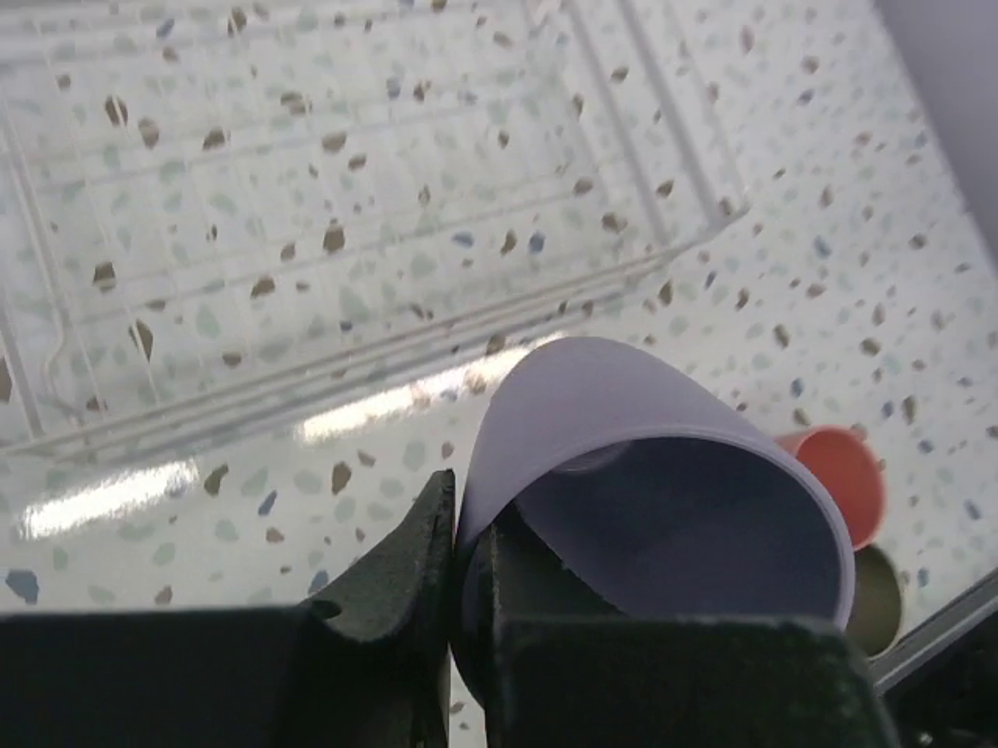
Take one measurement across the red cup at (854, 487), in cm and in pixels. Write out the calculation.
Actual span: about 7.3 cm
Opposite edges: (812, 428), (880, 523)
Span in pixels = sqrt((880 - 812)^2 + (523 - 428)^2) = 117 px
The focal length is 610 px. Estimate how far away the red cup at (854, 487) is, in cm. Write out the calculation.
Depth = focal length * actual span / span in pixels = 610 * 7.3 / 117 = 38.1 cm
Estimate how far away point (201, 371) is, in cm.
37.7
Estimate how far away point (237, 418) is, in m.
0.378
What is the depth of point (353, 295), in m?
0.414
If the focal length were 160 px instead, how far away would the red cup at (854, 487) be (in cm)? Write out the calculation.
Depth = focal length * actual span / span in pixels = 160 * 7.3 / 117 = 10.0 cm
